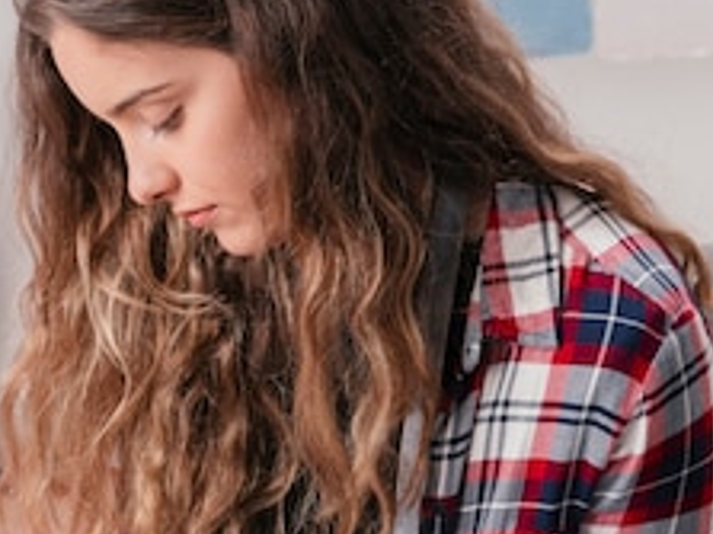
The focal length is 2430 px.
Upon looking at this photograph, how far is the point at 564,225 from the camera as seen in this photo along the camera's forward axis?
1479 millimetres

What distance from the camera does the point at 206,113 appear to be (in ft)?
4.59

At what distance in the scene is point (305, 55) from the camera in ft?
4.56

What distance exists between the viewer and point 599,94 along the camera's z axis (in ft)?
10.8

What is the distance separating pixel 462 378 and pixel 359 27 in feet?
0.75

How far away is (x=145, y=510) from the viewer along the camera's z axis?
5.06ft

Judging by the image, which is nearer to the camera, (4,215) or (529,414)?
(529,414)

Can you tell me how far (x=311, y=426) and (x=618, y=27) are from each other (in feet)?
5.06

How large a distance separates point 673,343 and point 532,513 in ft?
0.42

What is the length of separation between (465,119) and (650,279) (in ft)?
0.49

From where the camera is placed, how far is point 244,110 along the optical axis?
1400 mm

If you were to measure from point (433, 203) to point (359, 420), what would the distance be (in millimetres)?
140

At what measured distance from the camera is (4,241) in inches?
131

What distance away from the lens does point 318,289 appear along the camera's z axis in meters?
1.46

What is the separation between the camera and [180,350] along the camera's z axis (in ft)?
5.08

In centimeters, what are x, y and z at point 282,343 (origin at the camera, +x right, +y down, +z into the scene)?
(-5, 5, 156)

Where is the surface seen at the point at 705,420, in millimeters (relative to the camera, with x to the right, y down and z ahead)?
(207, 92, 1452)

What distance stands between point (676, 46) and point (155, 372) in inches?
60.4

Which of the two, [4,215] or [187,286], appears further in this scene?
[4,215]

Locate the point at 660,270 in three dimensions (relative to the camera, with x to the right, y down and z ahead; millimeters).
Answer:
(181, 2, 1461)
